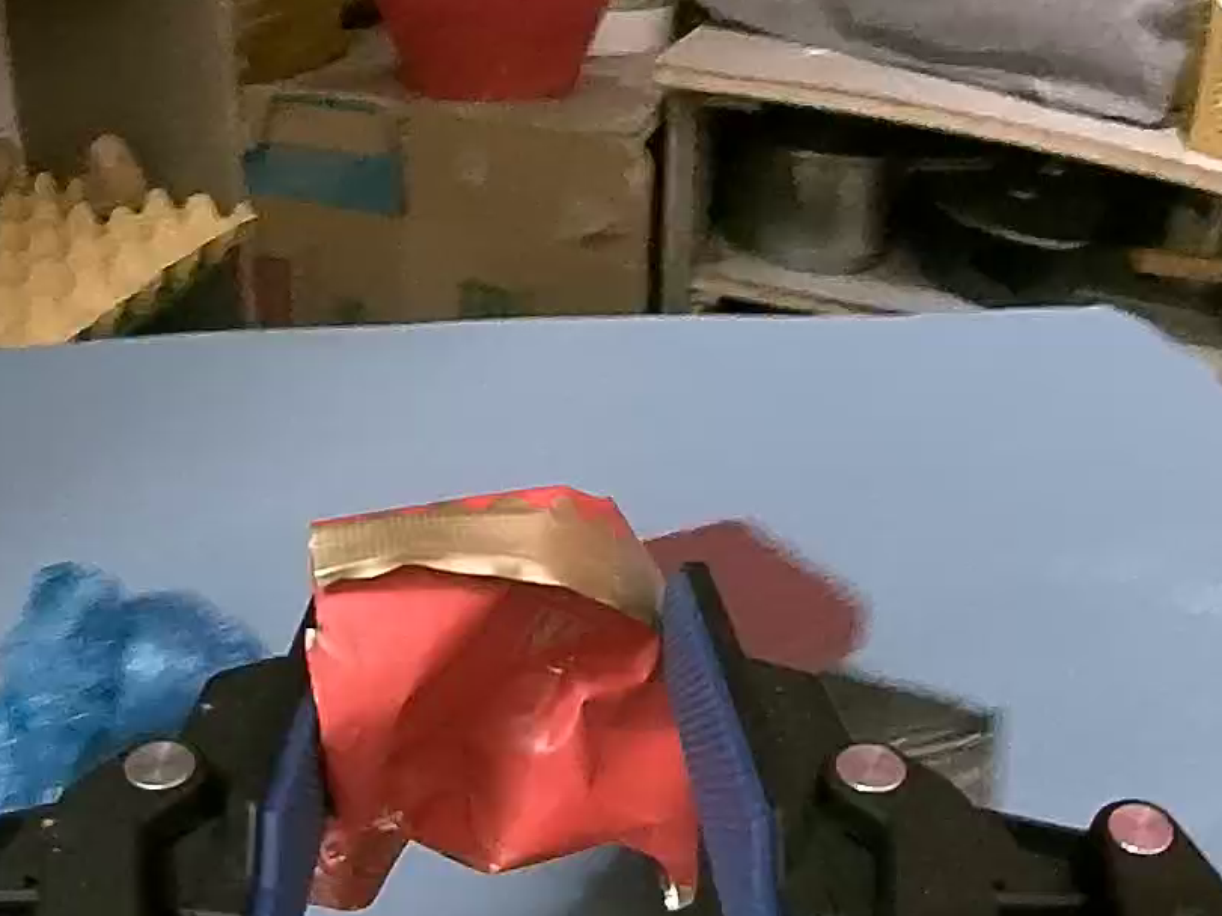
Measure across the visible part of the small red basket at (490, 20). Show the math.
True size ≈ 17.8 cm
Edge pixels: (384, 20), (598, 20)
Apparent size = 598 − 384 = 214 px
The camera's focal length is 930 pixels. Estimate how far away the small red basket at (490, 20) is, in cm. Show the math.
Distance from the camera = focal length × true size ÷ apparent size = 930 × 17.8 ÷ 214 = 77.4 cm
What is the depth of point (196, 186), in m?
0.767
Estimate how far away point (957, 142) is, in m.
0.823
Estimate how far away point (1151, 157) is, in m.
0.606
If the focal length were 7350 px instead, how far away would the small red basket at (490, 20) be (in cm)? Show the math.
Distance from the camera = focal length × true size ÷ apparent size = 7350 × 17.8 ÷ 214 = 611.4 cm
